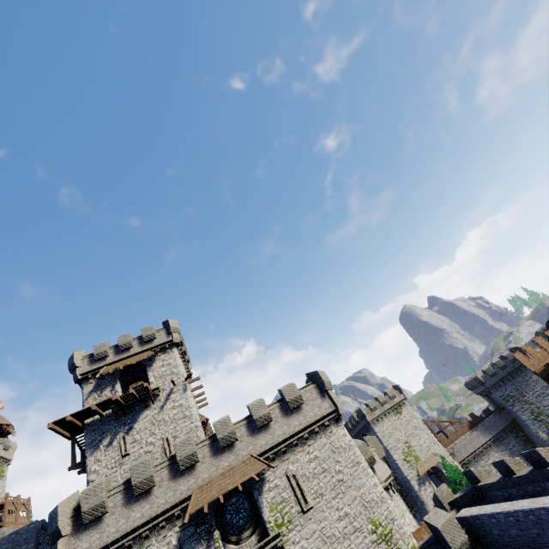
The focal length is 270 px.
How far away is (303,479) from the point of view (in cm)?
1991

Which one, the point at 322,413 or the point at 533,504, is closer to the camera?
the point at 533,504

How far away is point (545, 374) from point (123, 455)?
41.3 meters

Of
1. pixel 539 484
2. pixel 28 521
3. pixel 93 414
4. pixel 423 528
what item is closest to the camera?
pixel 539 484

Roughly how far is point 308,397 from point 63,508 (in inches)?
710

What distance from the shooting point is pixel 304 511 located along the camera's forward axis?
18.6 m

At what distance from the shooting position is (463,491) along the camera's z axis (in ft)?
73.0

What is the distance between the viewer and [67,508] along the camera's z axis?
17.7 m

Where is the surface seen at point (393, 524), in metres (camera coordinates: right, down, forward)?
(8.01, 16.85, 18.50)

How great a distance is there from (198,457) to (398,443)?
45.5 meters

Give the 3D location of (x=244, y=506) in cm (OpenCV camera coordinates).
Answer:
(-208, 1634, 1933)

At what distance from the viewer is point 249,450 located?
2062cm

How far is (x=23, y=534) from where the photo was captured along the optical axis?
2606 cm

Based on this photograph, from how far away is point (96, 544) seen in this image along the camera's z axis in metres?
16.8

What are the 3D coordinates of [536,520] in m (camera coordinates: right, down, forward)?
(12.90, 12.09, 13.51)

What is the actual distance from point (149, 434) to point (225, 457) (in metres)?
10.2

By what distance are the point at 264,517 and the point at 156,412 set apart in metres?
14.6

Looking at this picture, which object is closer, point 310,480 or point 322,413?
point 310,480

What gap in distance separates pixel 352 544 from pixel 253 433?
30.0ft

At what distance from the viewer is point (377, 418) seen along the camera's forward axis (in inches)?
2093

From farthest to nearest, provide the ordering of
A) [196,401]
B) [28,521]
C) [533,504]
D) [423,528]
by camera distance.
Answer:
[28,521]
[196,401]
[423,528]
[533,504]

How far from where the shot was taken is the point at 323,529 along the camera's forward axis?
18125 millimetres
